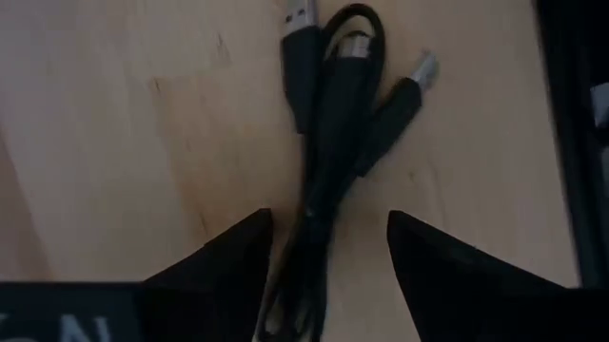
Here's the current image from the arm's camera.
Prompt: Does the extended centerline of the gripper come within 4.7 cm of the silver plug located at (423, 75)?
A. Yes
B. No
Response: B

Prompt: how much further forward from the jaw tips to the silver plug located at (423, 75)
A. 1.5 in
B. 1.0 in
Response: B

